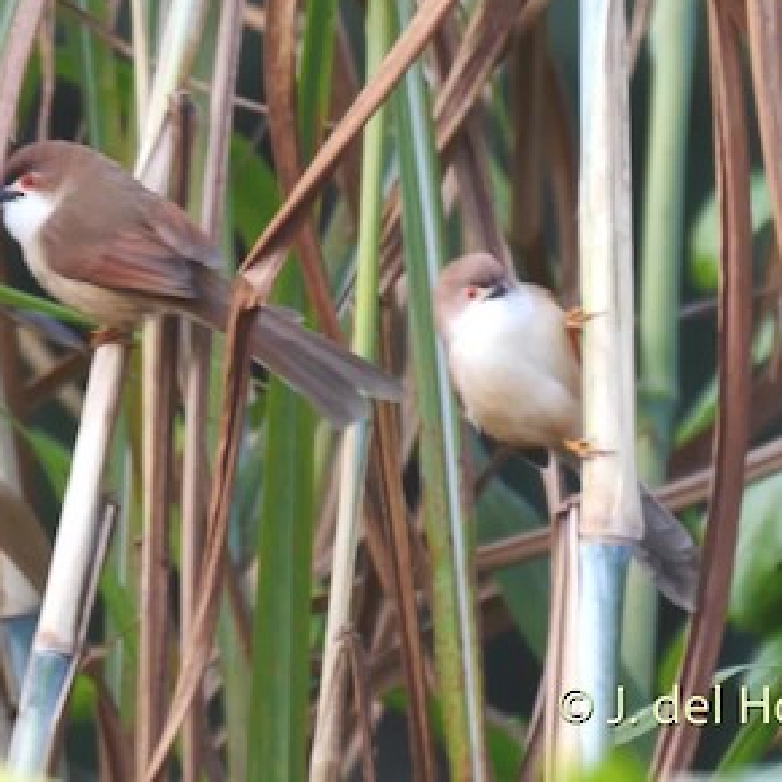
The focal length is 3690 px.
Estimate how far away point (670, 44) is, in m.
1.591
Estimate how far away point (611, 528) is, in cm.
104.5
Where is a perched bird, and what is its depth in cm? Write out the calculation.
Location: (159, 270)
Opposite edges: (4, 173), (396, 399)
Apparent size = √((396 − 4)² + (399 − 173)²) = 452 px
Physical size ≈ 17.0 cm
Depth = focal length × physical size / apparent size = 3690 × 17.0 / 452 = 138.8 cm
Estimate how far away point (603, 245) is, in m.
1.057
